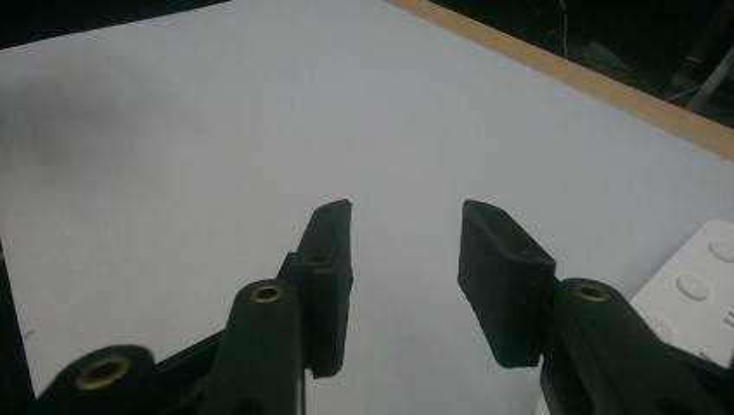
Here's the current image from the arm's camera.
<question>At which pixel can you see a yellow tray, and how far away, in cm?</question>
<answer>not in this picture</answer>
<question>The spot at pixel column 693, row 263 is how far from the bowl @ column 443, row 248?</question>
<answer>no bowl in view</answer>
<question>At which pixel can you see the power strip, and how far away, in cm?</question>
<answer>column 691, row 300, 19.7 centimeters</answer>
